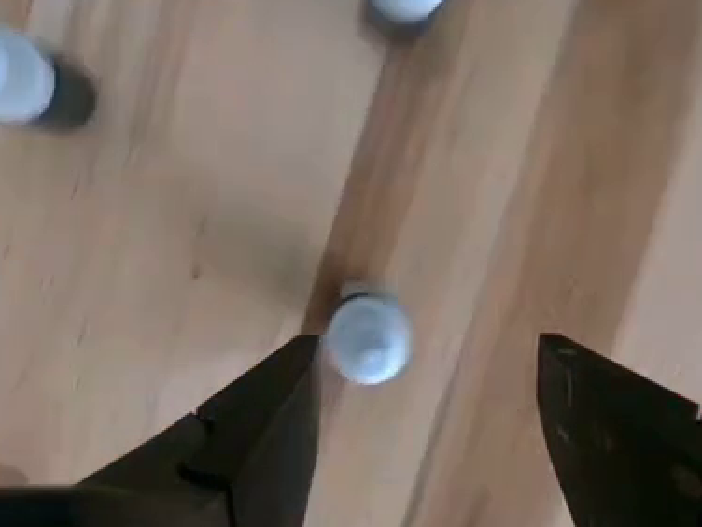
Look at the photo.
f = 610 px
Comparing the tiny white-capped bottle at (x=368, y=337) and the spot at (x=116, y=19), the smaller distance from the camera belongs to the tiny white-capped bottle at (x=368, y=337).
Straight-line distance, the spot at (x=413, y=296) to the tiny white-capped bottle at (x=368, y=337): 2 inches.
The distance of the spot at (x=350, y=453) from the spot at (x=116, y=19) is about 5 inches.
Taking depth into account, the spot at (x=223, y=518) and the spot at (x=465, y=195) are 5 inches apart.
